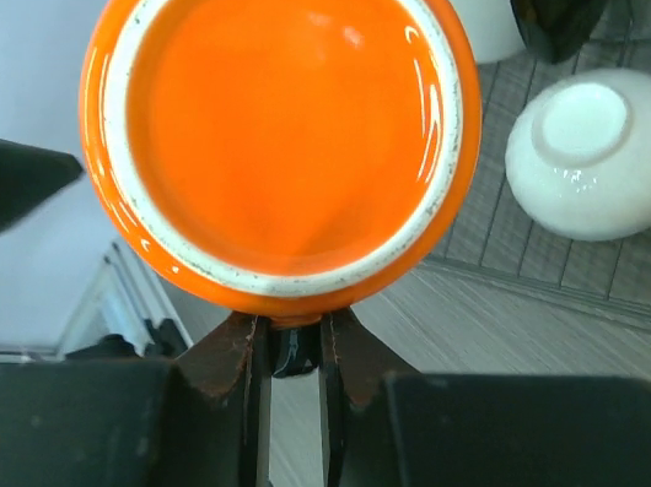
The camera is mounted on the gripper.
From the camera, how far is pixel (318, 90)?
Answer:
approx. 9.7 cm
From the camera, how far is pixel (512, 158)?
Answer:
approx. 34.2 cm
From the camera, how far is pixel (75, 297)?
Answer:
approx. 80.4 cm
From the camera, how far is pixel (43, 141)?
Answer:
approx. 61.3 cm
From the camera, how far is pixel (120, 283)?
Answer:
approx. 74.1 cm
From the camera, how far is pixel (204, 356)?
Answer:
approx. 8.6 cm
